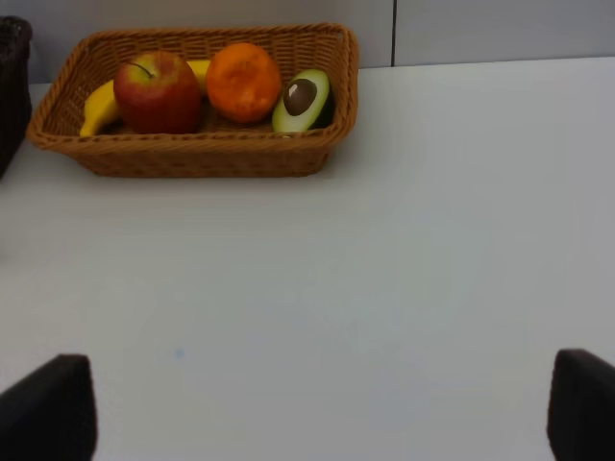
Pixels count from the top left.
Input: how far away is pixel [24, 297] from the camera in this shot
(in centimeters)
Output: ~47.8 centimeters
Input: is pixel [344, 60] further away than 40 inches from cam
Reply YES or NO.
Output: NO
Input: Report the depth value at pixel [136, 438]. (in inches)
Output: ~15.4 inches
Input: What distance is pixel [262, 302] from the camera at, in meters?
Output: ~0.457 meters
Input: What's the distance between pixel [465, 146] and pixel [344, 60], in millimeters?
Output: ~143 millimeters
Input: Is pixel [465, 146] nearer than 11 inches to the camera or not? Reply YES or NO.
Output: NO
